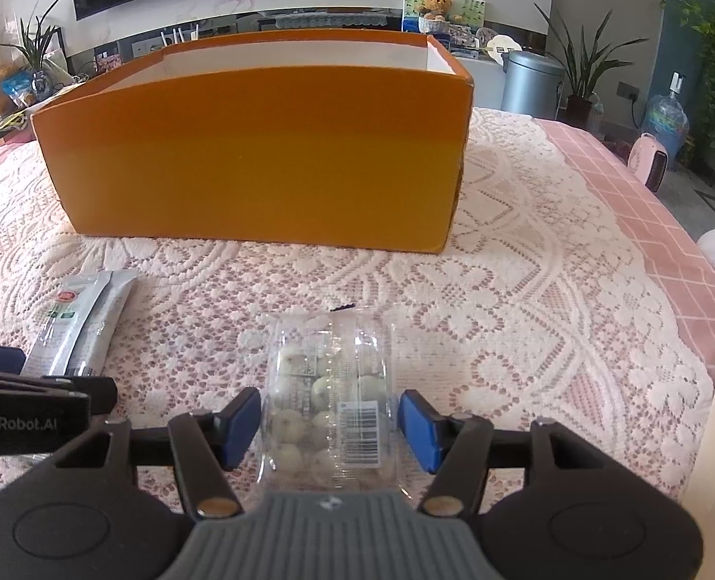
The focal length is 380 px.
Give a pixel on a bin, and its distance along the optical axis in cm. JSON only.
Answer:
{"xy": [531, 84], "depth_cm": 125.4}

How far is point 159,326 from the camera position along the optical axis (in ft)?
0.643

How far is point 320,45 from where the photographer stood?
32.8 cm

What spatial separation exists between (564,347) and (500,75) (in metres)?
1.639

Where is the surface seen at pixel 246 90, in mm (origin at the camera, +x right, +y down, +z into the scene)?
(-56, -105, 176)

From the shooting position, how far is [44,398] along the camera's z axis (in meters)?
0.102

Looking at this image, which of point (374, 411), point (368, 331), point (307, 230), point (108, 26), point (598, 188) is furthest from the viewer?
point (108, 26)

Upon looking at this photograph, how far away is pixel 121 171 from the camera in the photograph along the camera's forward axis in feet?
0.698

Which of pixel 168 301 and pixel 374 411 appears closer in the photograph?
pixel 374 411

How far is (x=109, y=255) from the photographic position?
0.239 m

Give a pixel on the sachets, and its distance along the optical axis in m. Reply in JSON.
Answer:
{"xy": [76, 324], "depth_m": 0.180}

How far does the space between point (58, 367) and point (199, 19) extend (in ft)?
6.424

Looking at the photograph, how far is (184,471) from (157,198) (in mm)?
216

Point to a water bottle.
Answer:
[665,119]

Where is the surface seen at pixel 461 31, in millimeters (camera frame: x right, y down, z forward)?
(488, -1172, 1415)

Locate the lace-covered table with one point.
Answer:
(542, 293)

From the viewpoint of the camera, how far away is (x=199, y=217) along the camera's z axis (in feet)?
0.780

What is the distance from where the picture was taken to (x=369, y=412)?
0.433 feet

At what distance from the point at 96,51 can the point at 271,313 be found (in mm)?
2276

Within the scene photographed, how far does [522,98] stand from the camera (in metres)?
1.319

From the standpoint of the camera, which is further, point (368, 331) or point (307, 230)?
point (307, 230)
